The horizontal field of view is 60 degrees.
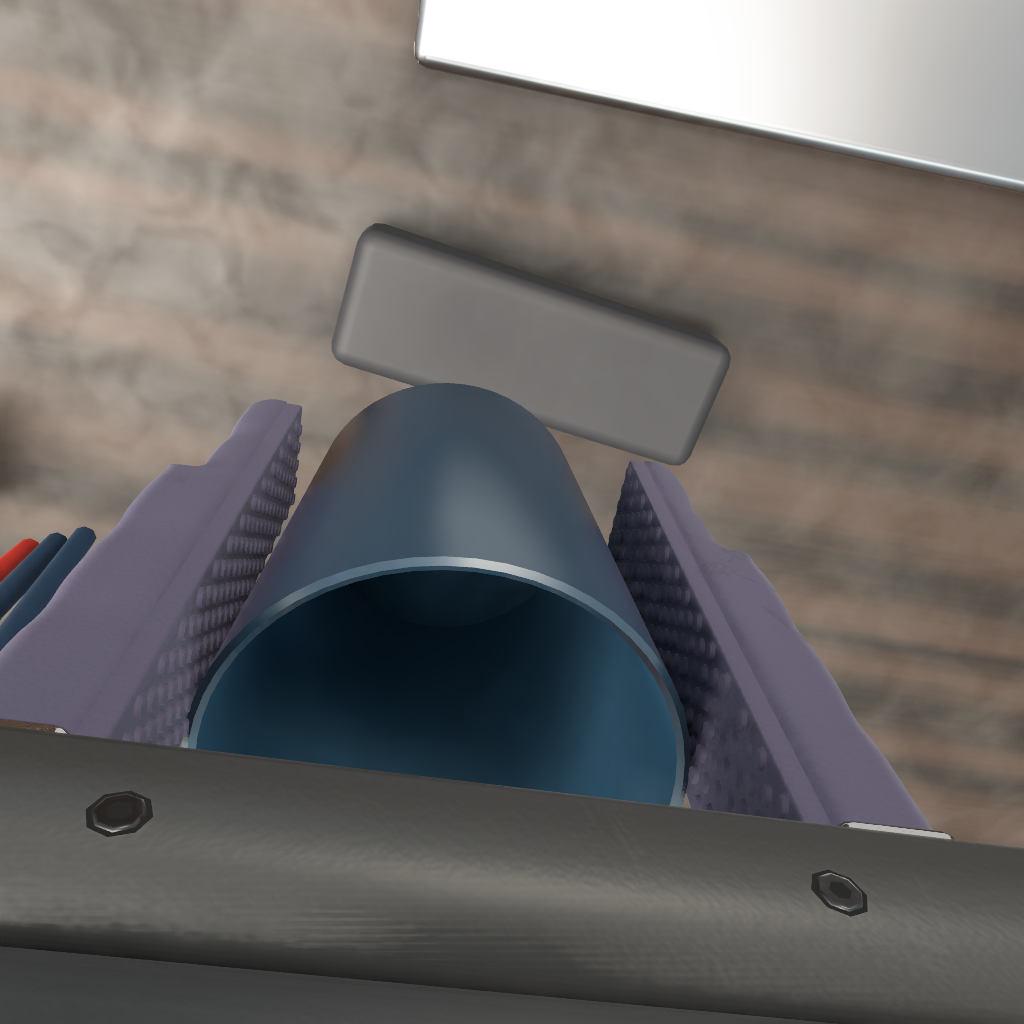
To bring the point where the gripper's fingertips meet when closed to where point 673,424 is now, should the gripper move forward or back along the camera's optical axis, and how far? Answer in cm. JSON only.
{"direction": "forward", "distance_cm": 19.0}

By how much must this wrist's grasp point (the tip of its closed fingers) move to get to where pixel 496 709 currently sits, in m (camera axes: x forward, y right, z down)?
(-0.006, 0.008, 0.052)

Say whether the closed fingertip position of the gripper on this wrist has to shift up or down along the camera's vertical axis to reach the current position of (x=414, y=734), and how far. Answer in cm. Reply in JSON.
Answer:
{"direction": "down", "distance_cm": 5.6}

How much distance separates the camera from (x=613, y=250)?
15.77 inches

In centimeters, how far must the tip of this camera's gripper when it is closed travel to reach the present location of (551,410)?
19.1

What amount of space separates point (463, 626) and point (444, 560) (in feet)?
0.39

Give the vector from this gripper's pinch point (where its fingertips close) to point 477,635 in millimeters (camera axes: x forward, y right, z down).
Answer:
(21, 3, 39)

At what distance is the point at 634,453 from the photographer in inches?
16.01

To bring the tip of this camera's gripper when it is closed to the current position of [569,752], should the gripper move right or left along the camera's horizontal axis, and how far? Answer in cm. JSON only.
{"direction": "right", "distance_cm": 2.3}

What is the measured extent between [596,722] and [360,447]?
7.2 centimetres

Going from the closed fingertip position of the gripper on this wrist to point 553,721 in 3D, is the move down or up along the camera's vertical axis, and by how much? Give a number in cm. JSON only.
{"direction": "down", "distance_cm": 5.2}

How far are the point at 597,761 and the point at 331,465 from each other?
78 mm

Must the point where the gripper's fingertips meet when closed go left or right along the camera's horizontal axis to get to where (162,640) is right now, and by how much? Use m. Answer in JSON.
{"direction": "left", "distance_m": 0.031}

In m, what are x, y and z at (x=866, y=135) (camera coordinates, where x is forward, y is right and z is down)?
(0.364, 0.145, -0.154)

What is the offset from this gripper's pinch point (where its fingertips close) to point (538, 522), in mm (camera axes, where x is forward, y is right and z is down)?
(-68, 16, 9)

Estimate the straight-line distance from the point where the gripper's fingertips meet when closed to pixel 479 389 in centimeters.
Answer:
2.3

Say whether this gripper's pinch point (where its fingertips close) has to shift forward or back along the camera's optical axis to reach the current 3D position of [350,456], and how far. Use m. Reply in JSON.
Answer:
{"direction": "back", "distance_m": 0.032}

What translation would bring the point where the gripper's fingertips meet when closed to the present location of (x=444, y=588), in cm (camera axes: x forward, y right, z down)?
(2.2, -0.6, 2.7)

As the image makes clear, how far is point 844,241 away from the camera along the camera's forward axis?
404mm

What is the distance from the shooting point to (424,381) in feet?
1.26
